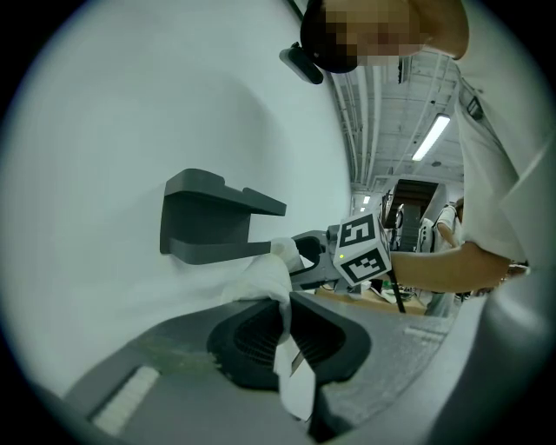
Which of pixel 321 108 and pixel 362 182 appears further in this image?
pixel 362 182

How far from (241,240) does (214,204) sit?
0.307ft

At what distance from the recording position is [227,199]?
12.7 cm

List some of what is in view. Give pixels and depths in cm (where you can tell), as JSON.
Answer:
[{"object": "empty dark grey holder", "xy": [216, 228], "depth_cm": 21.4}, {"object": "pinched paper", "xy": [260, 282]}, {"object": "curved white wall", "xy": [130, 113]}]

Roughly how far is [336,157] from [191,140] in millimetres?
1320

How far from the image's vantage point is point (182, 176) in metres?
0.10

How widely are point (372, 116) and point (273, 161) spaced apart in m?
1.87

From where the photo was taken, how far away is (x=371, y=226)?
0.499 feet

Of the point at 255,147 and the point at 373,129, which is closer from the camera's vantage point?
the point at 255,147

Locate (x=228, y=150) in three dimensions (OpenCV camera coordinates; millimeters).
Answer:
(-94, -132, 211)

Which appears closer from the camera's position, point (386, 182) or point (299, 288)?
point (299, 288)

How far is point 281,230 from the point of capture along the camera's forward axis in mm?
401

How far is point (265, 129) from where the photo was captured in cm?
28.5

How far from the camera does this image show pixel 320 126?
666 millimetres

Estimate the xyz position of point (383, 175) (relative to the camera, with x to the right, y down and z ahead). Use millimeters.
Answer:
(2611, -1219, 2695)

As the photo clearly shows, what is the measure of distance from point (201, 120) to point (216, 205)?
14.3cm

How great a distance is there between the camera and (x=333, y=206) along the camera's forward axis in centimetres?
112.0

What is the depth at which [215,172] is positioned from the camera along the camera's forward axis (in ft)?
0.65
